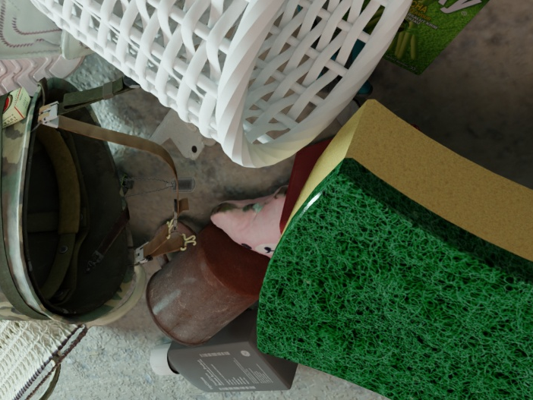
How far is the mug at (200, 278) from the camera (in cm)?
70.8
